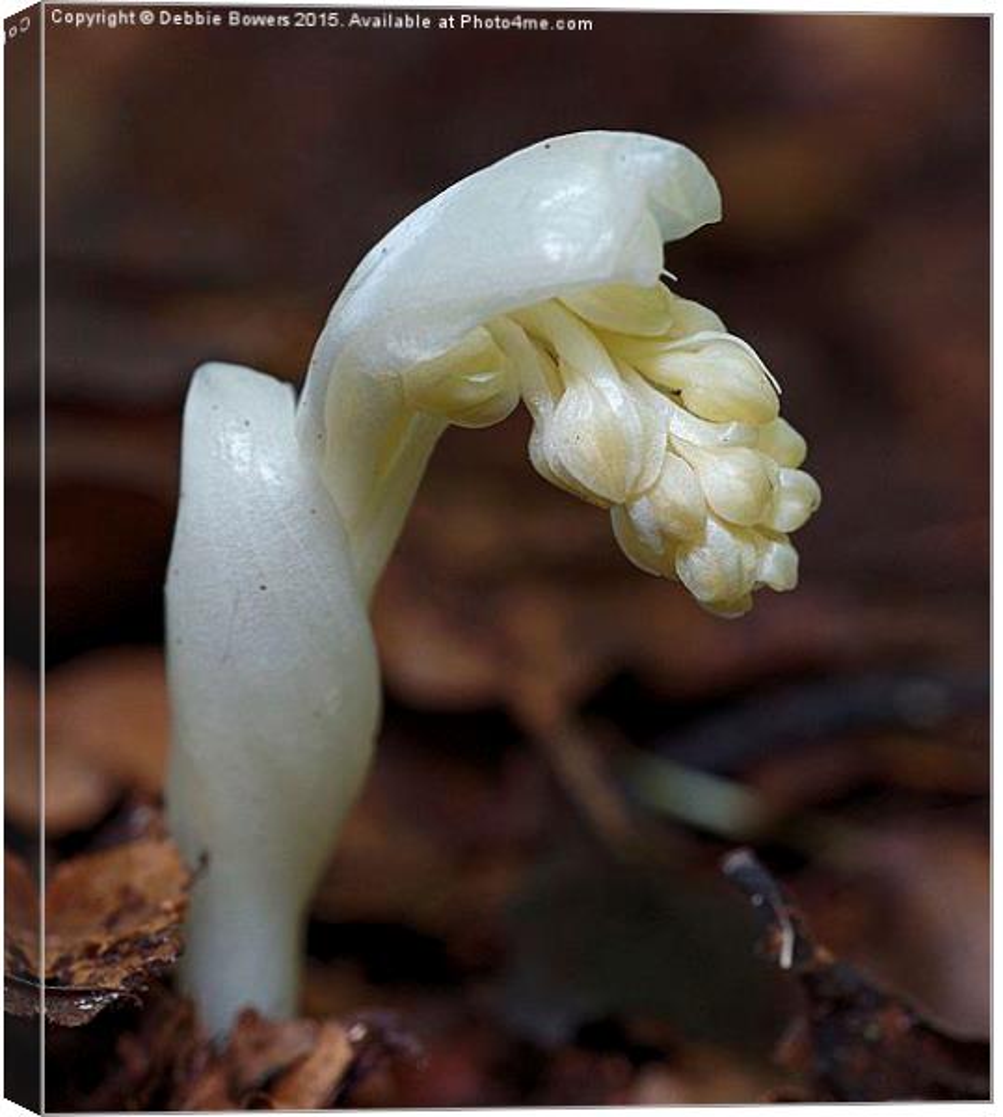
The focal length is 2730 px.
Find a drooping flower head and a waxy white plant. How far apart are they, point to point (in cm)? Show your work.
Drooping flower head: at (572, 363), depth ≈ 16.0 cm
Waxy white plant: at (361, 468), depth ≈ 17.0 cm
Difference in the image plane ≈ 1.4 cm
Depth difference = 17.0 − 16.0 = 1.0 cm
Total distance = √(difference in the image plane² + depth difference²) = √(1.4² + 1.0²) = 1.7 cm
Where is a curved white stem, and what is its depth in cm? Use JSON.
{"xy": [257, 689], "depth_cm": 17.5}
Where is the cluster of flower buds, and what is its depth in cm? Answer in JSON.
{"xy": [646, 429], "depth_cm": 15.9}
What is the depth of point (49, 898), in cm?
18.0
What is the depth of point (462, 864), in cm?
23.5
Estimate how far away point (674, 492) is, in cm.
15.9
